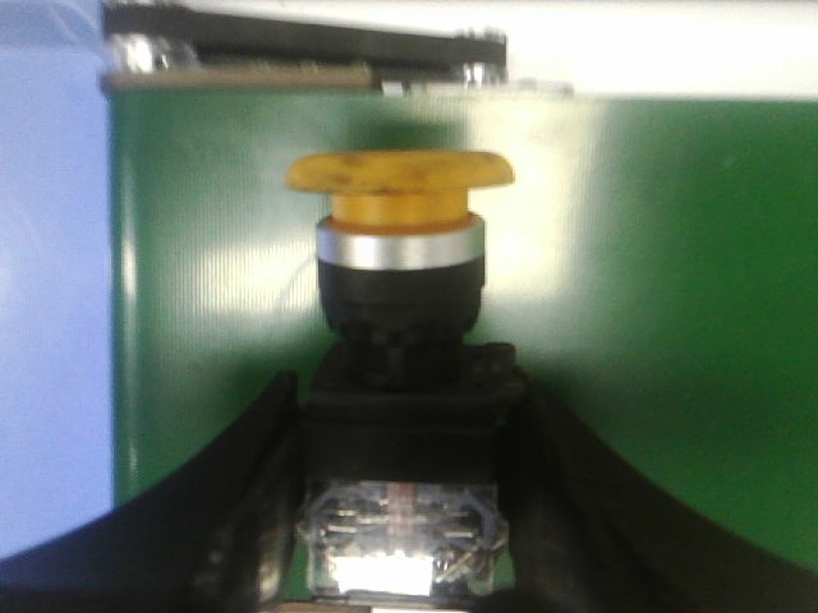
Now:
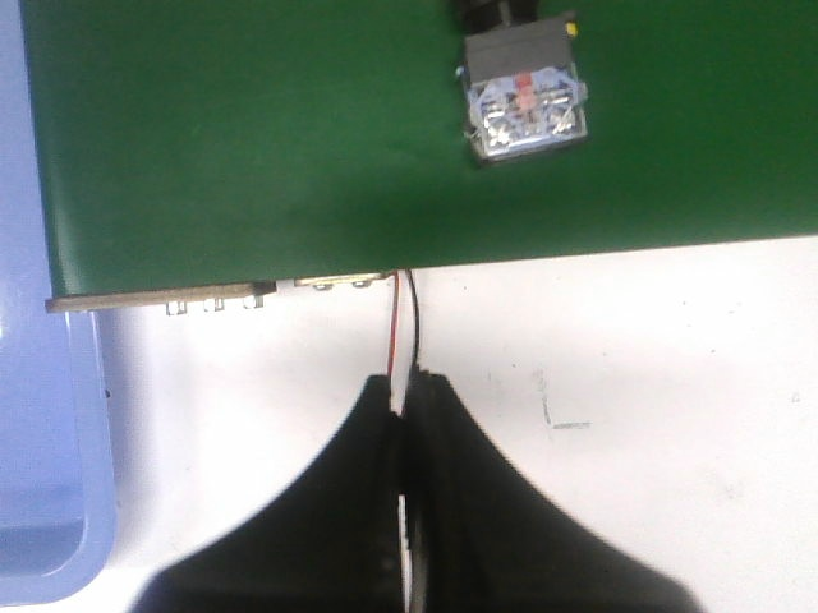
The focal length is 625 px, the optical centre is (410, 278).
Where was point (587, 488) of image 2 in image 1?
out of view
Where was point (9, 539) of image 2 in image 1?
out of view
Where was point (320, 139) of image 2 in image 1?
hidden
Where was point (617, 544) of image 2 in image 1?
out of view
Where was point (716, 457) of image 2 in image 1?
out of view
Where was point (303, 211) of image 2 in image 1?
hidden
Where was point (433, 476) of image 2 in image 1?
on the gripper
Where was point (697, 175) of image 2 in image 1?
out of view
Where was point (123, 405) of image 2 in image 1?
out of view
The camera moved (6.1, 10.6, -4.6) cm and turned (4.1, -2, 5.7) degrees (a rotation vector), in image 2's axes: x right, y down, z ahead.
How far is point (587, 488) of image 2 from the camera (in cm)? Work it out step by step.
Match in image 1: out of view, so can't triangulate
Depth ≈ 29.2 cm
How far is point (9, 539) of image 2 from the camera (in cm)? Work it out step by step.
Match in image 1: out of view, so can't triangulate
Depth ≈ 28.9 cm
